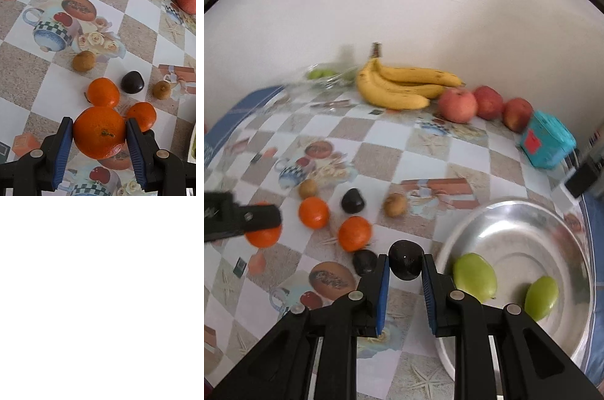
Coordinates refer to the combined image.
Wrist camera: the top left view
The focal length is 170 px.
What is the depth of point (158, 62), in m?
0.250
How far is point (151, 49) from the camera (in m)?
0.252
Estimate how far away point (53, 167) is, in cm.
7.2
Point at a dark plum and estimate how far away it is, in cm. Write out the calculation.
Pixel: (132, 82)
Endpoints: (126, 73), (136, 93)
Size in the image = √((136 − 126)² + (93 − 73)²) = 22 px
True size ≈ 2.7 cm
Depth = focal length × true size ÷ size in the image = 170 × 2.7 ÷ 22 = 20.9 cm
